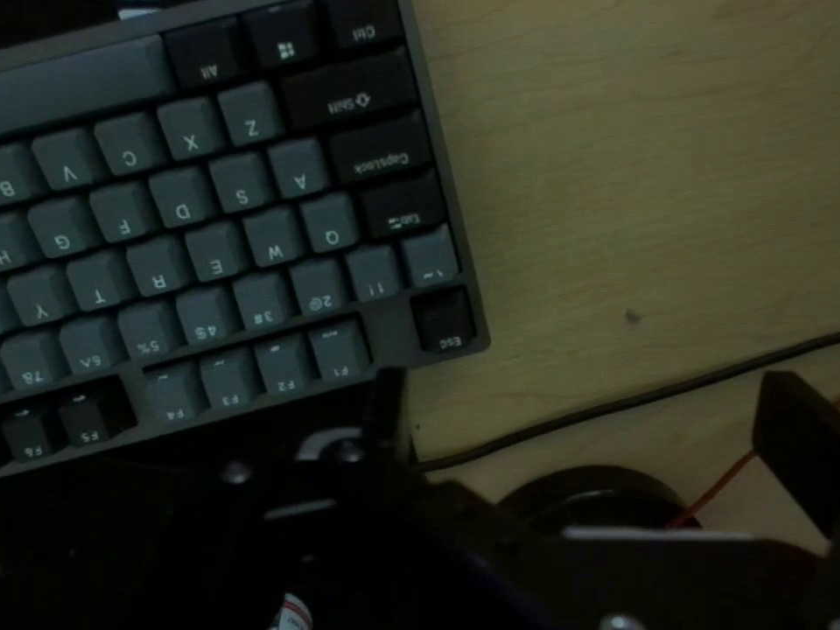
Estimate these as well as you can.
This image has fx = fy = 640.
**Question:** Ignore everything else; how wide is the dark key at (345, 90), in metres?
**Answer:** I'd put it at 0.016m.

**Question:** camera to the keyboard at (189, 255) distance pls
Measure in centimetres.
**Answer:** 21.0cm.

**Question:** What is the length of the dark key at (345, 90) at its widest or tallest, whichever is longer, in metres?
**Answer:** Roughly 0.040m at its longest.

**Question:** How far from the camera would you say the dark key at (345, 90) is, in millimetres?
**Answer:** 201mm from the camera.

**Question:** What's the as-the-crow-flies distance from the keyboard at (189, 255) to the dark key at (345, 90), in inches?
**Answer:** Somewhere around 2.9in.

